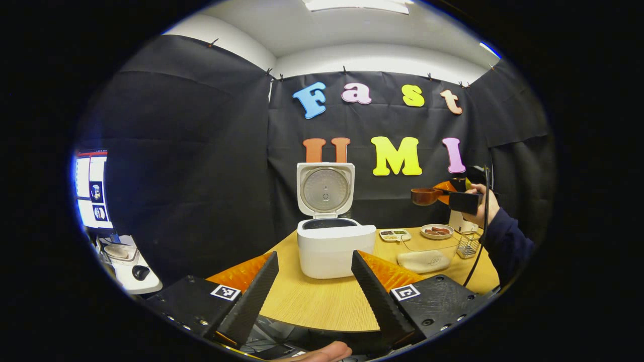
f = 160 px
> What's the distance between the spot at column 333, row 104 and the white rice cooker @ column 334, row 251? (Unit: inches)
41.4 inches
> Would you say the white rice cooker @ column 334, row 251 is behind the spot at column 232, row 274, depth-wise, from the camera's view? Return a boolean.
true
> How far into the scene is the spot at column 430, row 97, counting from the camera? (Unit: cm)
84.2 centimeters
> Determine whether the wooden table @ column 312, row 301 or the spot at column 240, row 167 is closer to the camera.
the wooden table @ column 312, row 301
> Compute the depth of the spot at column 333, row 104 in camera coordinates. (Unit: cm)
101.2 centimeters
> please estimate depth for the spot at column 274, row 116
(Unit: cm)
105.3 centimeters
